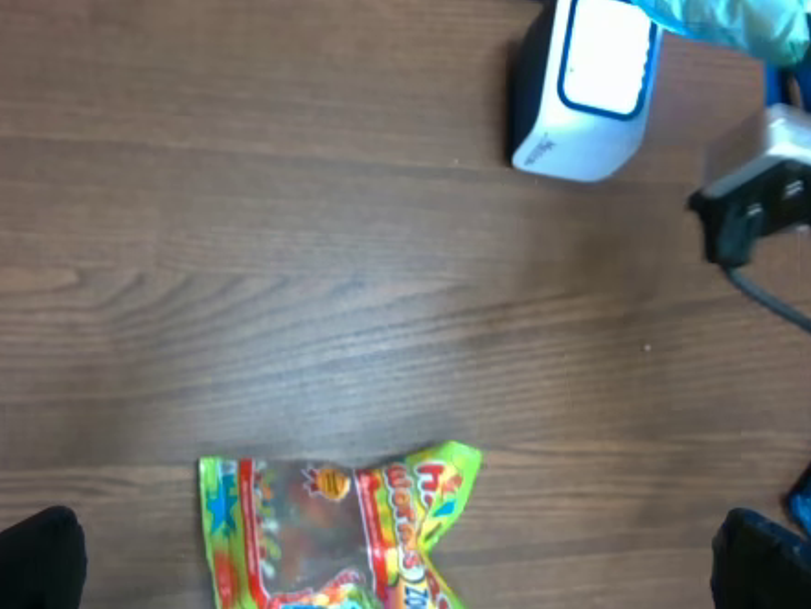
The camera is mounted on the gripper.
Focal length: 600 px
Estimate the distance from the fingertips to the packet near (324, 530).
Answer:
roughly 27.6 centimeters
